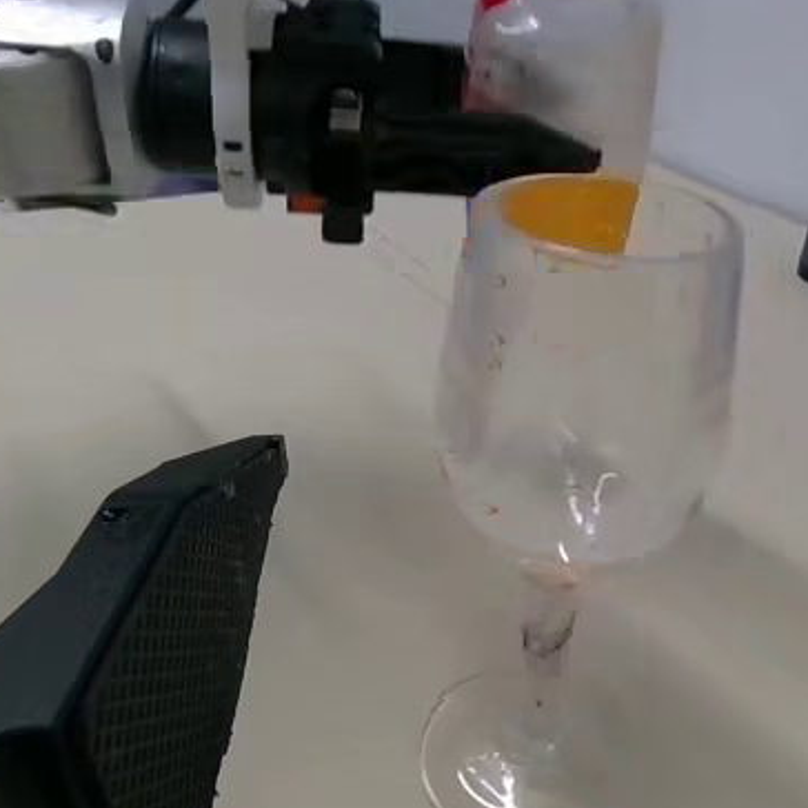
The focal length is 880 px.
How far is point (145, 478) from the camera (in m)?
0.083
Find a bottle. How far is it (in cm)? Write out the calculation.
Pixel: (562, 52)
Opposite edges: (476, 18), (659, 38)
Size in the image = √((659 − 476)² + (38 − 18)²) = 184 px
True size ≈ 5.5 cm
Distance = focal length × true size / size in the image = 880 × 5.5 / 184 = 26.3 cm
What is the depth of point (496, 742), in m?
0.272
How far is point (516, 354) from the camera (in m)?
0.176
